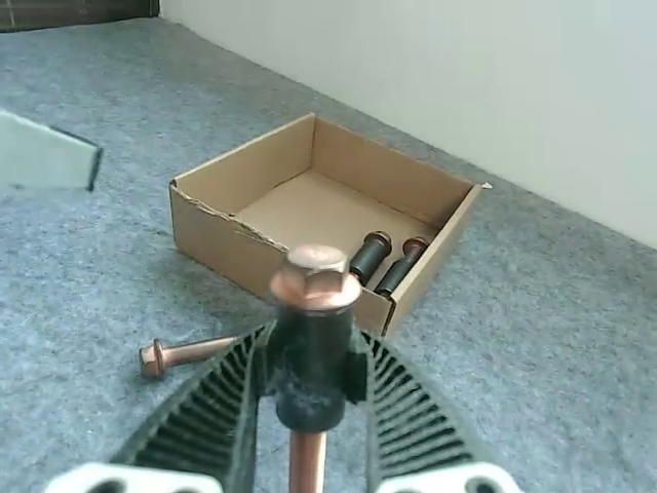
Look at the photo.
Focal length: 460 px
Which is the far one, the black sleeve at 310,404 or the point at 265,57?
the point at 265,57
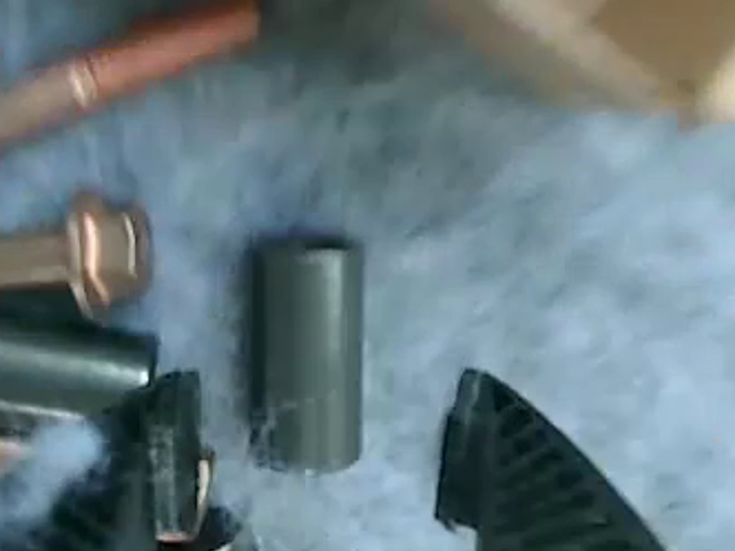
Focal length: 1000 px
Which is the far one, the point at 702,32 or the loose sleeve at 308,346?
the loose sleeve at 308,346
